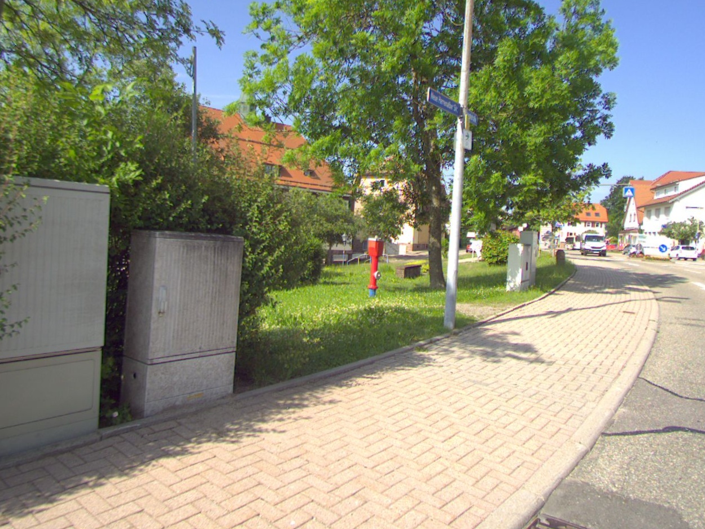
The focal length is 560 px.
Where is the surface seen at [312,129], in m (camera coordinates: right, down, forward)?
(-0.98, -3.16, 13.38)

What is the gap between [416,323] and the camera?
8035 mm

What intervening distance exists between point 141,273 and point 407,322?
15.6 ft

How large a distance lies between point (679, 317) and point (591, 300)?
6.02ft

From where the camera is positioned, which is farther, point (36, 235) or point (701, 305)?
point (701, 305)

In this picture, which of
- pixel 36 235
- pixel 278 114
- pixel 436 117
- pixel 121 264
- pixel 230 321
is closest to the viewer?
pixel 36 235

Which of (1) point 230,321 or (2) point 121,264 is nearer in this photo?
(2) point 121,264

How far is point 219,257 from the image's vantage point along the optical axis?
161 inches

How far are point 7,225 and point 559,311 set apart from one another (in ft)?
30.4

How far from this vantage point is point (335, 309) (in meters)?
9.08

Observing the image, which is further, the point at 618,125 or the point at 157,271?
the point at 618,125

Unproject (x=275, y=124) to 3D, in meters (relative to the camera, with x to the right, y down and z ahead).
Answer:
(-1.91, -3.33, 13.61)

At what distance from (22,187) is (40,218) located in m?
0.20

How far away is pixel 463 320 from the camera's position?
826cm

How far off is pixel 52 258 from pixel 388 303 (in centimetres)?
676

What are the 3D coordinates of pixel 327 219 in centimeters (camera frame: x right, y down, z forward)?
(-272, -460, 5996)

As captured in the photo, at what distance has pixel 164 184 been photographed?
4.06 meters

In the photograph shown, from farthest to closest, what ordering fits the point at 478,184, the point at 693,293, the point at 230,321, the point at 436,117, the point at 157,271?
the point at 693,293 → the point at 478,184 → the point at 436,117 → the point at 230,321 → the point at 157,271

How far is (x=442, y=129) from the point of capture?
36.0ft

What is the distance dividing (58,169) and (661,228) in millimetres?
84979

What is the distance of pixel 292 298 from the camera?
39.0 ft

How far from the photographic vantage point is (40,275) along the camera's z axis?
3.08 m

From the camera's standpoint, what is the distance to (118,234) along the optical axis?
3.90 metres
